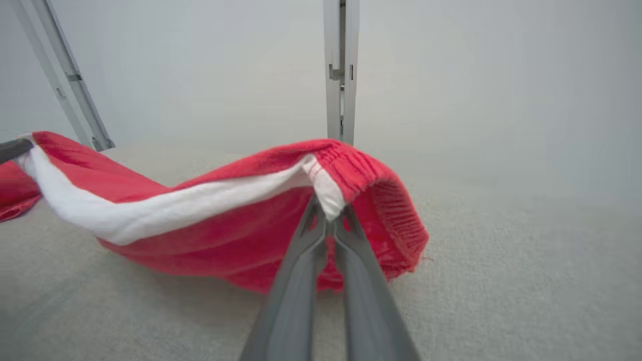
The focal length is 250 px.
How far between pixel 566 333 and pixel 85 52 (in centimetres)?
133.7

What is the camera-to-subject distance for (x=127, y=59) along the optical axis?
0.793 meters

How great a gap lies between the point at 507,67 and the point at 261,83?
59.0cm

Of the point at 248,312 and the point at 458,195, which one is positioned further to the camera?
the point at 458,195

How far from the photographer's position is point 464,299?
0.678ft

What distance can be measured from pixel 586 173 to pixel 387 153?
455 millimetres

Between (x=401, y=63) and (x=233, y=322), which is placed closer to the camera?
(x=233, y=322)

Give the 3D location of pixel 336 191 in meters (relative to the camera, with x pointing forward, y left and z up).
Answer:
(0.089, -0.006, -0.004)

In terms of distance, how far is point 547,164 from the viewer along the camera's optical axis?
22.30 inches

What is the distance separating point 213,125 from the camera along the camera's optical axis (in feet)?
2.672

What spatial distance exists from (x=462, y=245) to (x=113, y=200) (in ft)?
0.978

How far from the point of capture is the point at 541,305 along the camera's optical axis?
0.659 ft

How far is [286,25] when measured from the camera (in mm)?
604

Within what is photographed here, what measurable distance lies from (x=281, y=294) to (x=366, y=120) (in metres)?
0.638

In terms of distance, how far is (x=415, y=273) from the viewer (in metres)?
0.229

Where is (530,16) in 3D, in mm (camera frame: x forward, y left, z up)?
(456, -403, 315)

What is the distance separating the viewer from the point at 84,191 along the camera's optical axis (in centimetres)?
14.6

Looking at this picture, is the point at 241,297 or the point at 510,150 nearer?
the point at 241,297

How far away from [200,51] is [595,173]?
1050 millimetres

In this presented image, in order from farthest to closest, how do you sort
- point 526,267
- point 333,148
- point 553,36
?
point 553,36 > point 526,267 > point 333,148

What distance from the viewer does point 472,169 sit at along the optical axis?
2.063 feet

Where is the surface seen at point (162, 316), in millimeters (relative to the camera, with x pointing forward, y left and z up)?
(202, 132, -114)

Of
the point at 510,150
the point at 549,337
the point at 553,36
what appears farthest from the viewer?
the point at 510,150
